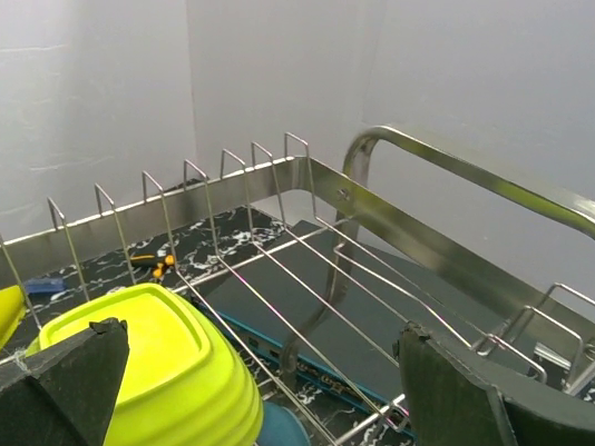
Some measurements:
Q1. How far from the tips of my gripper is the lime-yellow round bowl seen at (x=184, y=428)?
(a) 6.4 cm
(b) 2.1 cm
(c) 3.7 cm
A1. (a) 6.4 cm

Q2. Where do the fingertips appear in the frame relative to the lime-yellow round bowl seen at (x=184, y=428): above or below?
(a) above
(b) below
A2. (a) above

